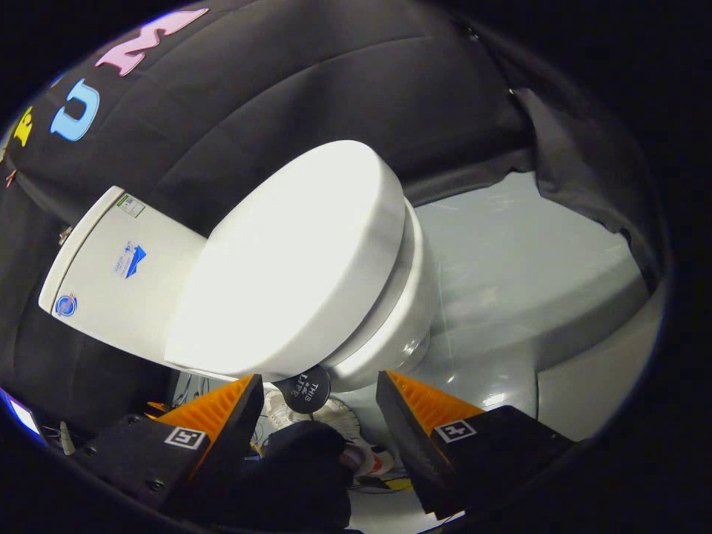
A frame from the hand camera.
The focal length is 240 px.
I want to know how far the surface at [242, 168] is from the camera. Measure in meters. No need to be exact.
0.58 meters.
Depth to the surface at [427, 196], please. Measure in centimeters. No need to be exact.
63 centimeters.
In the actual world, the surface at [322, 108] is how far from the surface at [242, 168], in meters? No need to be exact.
0.30 meters.
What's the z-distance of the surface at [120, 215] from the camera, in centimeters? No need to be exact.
33 centimeters.
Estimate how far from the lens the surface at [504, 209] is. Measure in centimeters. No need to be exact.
44 centimeters.
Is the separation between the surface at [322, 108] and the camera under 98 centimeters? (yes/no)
Yes.
